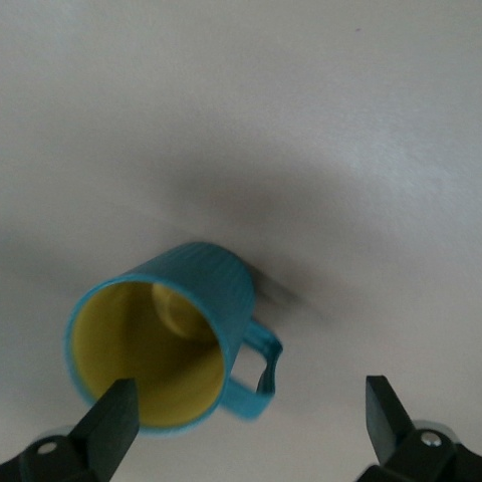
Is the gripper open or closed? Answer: It is open.
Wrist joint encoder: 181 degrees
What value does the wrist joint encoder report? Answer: 181 degrees
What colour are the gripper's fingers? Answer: The gripper's fingers are black.
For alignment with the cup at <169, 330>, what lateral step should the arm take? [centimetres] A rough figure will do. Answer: 7 left
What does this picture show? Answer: A blue mug with a yellow inside lies on its side on a plain pale grey surface, with two black gripper fingers at the bottom edge.
